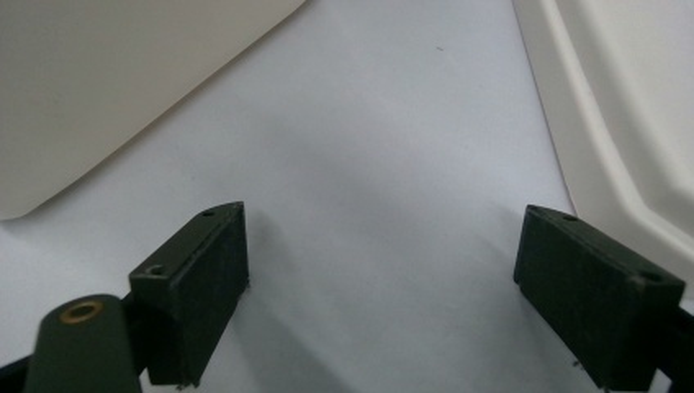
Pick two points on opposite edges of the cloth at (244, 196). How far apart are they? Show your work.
True span ≈ 17.0 cm
Opposite edges: (59, 196), (567, 196)
Span in pixels = 567 - 59 = 508 px
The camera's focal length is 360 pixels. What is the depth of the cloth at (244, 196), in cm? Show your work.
Distance = focal length × true span / span in pixels = 360 × 17.0 / 508 = 12.0 cm
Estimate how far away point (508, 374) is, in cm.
9.2
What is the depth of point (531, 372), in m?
0.093
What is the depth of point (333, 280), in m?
0.105
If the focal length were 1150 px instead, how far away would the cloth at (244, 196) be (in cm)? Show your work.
Distance = focal length × true span / span in pixels = 1150 × 17.0 / 508 = 38.5 cm
